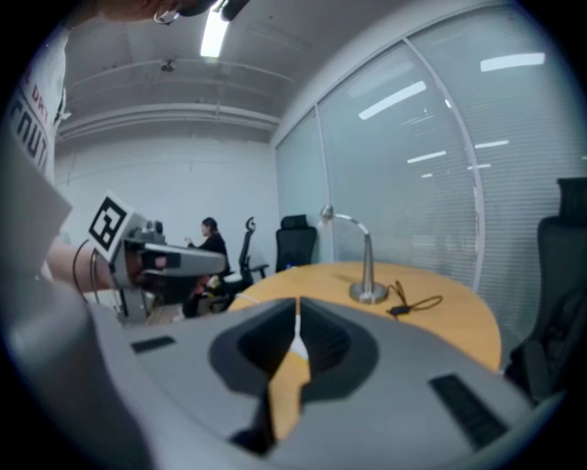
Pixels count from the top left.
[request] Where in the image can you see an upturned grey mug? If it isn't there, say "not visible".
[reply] not visible
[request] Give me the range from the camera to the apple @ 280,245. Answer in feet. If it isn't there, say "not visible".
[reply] not visible
[request] Depth of the surface at 367,169 from the viewer (feet)?
[reply] About 3.0 feet
